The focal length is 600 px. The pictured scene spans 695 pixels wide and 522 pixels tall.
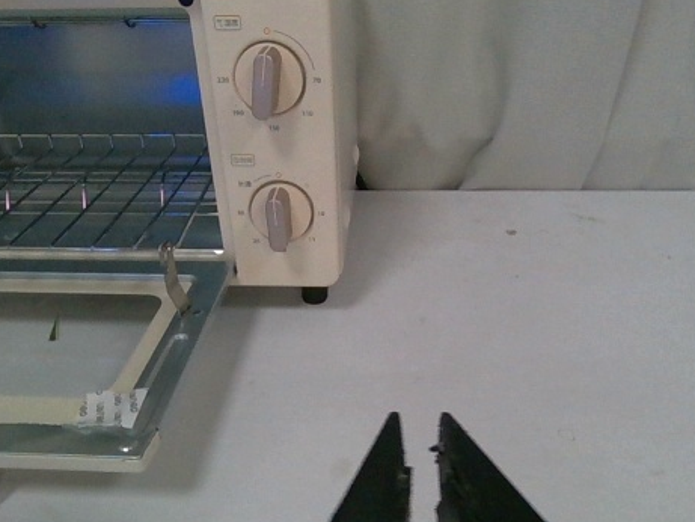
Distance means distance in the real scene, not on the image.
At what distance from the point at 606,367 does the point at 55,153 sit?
47.9 cm

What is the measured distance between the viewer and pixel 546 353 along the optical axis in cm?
35.8

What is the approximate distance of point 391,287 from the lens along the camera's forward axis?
425 mm

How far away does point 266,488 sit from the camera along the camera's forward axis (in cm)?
27.3

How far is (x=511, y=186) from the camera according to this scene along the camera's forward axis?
0.565 m

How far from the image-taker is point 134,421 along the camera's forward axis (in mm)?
251

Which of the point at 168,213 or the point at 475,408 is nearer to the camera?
the point at 475,408

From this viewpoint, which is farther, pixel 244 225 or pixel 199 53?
pixel 244 225

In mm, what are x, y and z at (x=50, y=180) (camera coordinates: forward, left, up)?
(491, 241, 65)

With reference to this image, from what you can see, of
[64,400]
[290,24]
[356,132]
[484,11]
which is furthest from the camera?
[356,132]

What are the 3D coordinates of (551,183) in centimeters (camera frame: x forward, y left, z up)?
(55.9, -18.9, 7.2)

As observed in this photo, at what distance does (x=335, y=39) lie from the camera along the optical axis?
1.023ft

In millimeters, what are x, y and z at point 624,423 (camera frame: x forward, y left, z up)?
(306, -145, -85)

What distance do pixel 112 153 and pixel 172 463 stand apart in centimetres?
33.3

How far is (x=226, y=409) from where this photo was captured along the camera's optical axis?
31.9 cm

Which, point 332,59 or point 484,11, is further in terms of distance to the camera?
point 484,11

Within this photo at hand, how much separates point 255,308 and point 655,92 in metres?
0.377

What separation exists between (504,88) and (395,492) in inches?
19.05

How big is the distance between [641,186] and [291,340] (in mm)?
379

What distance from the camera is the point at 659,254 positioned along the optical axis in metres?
0.459

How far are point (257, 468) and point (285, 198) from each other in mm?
144

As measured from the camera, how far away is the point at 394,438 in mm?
87

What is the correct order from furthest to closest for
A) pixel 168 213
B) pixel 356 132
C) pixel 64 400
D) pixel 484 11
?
pixel 356 132, pixel 484 11, pixel 168 213, pixel 64 400
